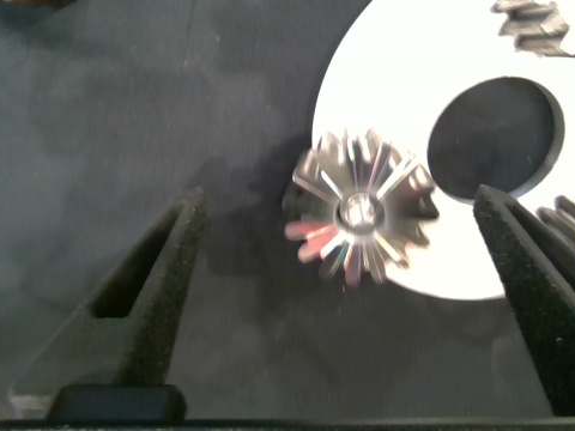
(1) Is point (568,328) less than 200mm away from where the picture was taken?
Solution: yes
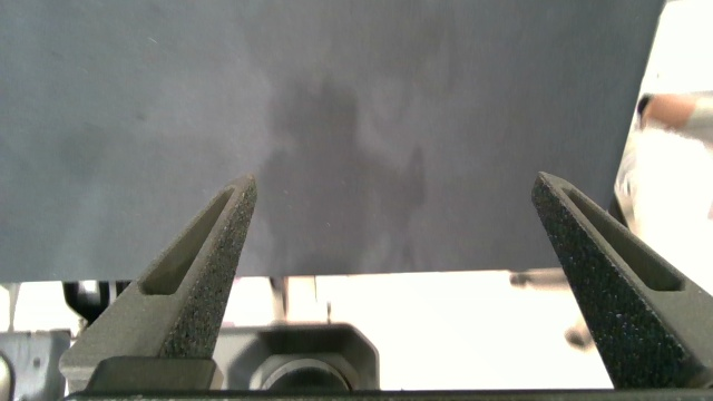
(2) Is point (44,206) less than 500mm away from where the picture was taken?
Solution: yes
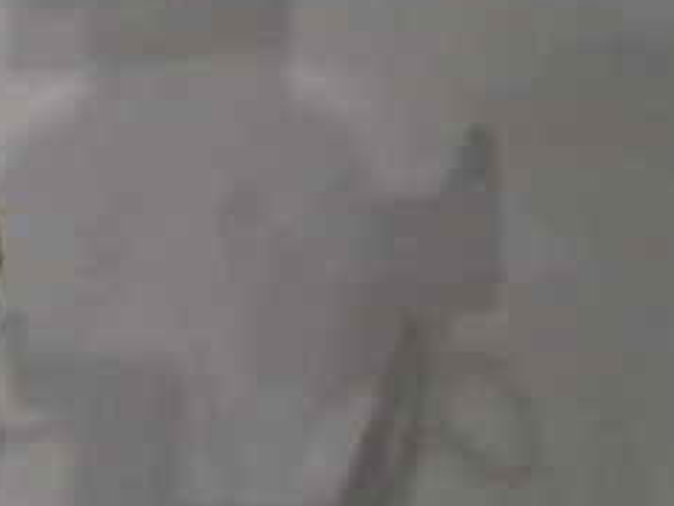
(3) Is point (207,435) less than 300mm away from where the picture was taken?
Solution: yes
